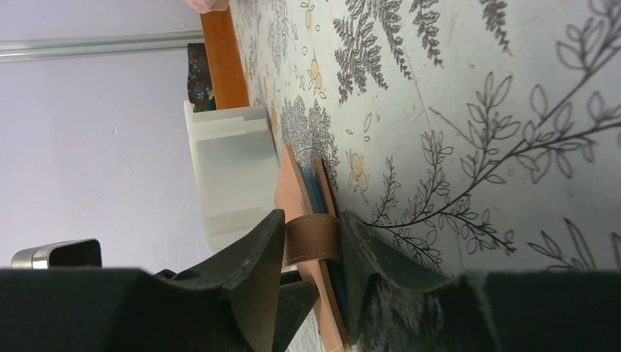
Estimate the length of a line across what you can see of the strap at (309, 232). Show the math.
True span ≈ 2.0 cm
Endpoints: (308, 215), (312, 259)
Span in pixels = √((312 - 308)² + (259 - 215)²) = 44 px
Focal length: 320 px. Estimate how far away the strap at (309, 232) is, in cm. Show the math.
Depth = focal length × true span / span in pixels = 320 × 2.0 / 44 = 14.5 cm
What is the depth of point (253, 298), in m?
0.076
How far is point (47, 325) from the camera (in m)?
0.030
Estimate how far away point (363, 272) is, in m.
0.081
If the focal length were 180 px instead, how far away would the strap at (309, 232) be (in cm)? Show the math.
Depth = focal length × true span / span in pixels = 180 × 2.0 / 44 = 8.2 cm
